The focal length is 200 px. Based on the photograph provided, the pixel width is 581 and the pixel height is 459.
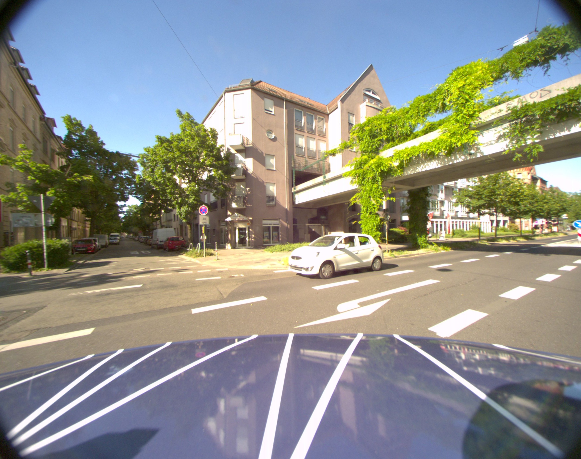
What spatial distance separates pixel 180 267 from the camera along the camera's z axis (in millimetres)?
10560

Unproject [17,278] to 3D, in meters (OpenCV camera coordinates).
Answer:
(-11.13, 1.91, 8.27)

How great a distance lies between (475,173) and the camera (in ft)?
37.9

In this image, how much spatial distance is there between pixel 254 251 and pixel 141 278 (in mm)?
9655

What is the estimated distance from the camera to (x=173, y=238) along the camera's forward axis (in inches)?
786

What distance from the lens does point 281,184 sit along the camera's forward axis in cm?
2071

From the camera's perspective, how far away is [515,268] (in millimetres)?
8943

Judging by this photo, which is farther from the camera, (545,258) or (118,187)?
(118,187)

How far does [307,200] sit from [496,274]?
14340 millimetres

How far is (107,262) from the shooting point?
1312cm

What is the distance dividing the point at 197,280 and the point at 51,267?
26.2 feet

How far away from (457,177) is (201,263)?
1600cm

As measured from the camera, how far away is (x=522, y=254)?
13.4 meters

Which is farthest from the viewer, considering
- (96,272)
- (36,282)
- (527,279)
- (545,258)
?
(545,258)

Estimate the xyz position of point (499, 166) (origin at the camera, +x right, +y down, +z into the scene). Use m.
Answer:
(10.89, -3.41, 10.71)

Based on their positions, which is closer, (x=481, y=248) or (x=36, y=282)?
(x=36, y=282)

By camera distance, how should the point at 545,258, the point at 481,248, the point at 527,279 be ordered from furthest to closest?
the point at 481,248 → the point at 545,258 → the point at 527,279

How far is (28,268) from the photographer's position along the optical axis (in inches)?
354

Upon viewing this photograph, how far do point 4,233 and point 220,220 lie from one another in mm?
15395

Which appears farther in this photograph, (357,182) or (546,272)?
(357,182)

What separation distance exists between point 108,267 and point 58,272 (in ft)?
5.98

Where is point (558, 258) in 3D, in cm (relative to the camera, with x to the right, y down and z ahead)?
(1476, 150, 1128)

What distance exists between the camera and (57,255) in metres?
9.70
